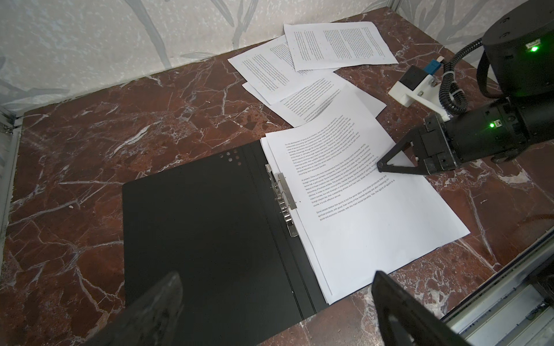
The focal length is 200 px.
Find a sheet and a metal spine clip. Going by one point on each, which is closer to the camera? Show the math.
Sheet: pixel (327, 45), depth: about 58.0 cm
Metal spine clip: pixel (283, 197), depth: about 35.6 cm
Depths: 35.6 < 58.0
Closer to the camera: metal spine clip
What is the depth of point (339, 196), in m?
0.361
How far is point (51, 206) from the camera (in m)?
0.351
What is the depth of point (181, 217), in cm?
34.1
